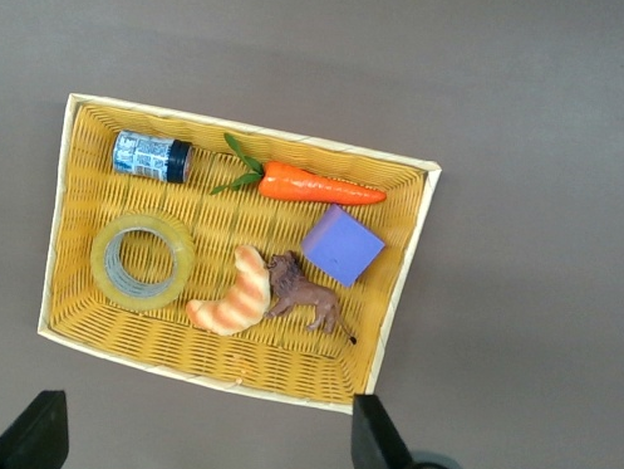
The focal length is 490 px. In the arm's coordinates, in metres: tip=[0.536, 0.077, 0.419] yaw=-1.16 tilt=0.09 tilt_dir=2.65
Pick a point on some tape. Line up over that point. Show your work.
Tape: at (138, 296)
Going straight down, the gripper lands at: (259, 218)
Gap right in the picture ≈ -0.135 m
Gap up in the picture ≈ -0.083 m
Picture right, in the arm's axes = (cos(yaw), sin(yaw)) = (cos(-1.16), sin(-1.16)) = (0.399, -0.917)
Picture up, in the arm's axes = (-sin(yaw), cos(yaw)) = (0.917, 0.399)
Move = gap right × picture right + gap up × picture up = -0.135 × (0.399, -0.917) + (-0.083) × (0.917, 0.399) = (-0.130, 0.091) m
Target = tip + move = (0.536, 0.077) + (-0.130, 0.091) = (0.406, 0.168) m
Distance to move = √((-0.130)² + 0.091²) = 0.159 m
Lined up before moving (within 0.02 m)? 0.159 ≥ 0.02, so no
